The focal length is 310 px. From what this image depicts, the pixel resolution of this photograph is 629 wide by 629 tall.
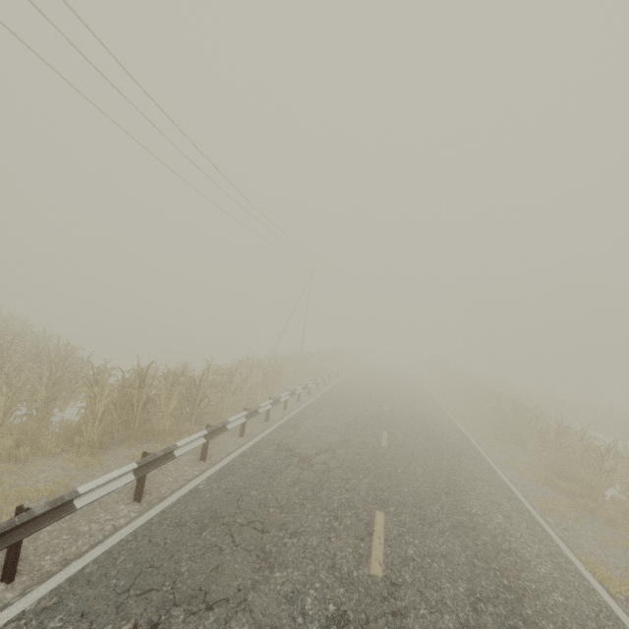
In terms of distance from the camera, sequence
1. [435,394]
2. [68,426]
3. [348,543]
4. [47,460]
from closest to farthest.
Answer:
[348,543]
[47,460]
[68,426]
[435,394]

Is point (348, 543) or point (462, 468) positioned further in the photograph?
point (462, 468)

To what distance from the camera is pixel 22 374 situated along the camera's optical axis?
8.49m

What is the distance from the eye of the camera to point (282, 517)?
5484 millimetres

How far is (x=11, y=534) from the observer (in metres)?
3.49

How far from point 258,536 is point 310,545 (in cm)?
81

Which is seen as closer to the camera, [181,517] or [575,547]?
[181,517]

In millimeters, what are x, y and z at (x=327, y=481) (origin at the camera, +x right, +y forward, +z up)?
(299, 7098, -3760)

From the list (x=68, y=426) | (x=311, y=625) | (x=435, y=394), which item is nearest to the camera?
(x=311, y=625)

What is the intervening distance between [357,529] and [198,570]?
2682 millimetres

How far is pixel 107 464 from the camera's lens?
673cm

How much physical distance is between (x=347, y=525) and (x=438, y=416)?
13.0 metres

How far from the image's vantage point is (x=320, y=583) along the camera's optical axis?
4160mm

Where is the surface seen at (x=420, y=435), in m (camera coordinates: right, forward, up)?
(4.08, 12.16, -4.69)

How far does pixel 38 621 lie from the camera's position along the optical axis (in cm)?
319

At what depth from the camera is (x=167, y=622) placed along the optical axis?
3.34 meters

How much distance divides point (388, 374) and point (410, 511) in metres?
28.4

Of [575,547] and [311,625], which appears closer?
[311,625]

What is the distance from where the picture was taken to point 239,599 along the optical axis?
12.3 ft
